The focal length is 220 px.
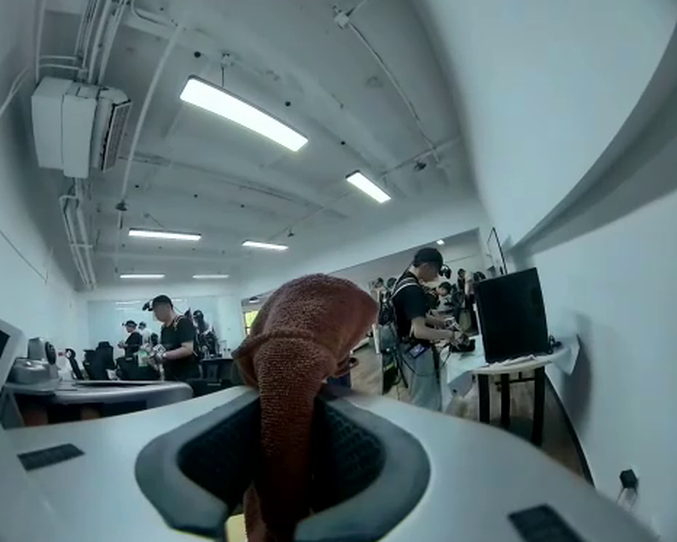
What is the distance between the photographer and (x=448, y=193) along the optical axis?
4.327 meters

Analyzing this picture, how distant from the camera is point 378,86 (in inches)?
80.37

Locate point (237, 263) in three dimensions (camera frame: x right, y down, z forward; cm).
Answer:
(-234.2, -17.7, 474.4)

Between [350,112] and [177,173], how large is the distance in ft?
8.546

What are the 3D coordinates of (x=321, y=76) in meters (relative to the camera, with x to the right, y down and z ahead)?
(-0.070, -1.952, 1.794)

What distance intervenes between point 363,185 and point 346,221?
6.895 ft

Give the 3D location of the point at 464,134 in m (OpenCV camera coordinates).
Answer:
(1.782, -1.818, 2.637)

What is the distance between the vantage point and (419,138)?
9.868 feet

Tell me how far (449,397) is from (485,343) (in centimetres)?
50.1

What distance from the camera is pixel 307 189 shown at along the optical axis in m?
3.864

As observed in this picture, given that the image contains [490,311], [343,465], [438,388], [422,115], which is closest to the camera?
[343,465]

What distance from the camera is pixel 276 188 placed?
3.574m

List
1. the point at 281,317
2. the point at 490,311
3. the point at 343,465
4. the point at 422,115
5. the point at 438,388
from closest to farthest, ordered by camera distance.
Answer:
the point at 343,465 → the point at 281,317 → the point at 490,311 → the point at 438,388 → the point at 422,115

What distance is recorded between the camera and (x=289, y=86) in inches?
71.41

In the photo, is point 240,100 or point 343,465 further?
point 240,100

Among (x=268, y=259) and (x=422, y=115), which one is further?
(x=268, y=259)

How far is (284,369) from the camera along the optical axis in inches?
3.49

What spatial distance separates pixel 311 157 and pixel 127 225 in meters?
3.879

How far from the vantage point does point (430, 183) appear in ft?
14.222

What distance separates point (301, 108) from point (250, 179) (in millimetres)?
1494

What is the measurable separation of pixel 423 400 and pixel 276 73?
308.0 cm

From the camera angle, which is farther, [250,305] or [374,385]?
[250,305]

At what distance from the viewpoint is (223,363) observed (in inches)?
46.96
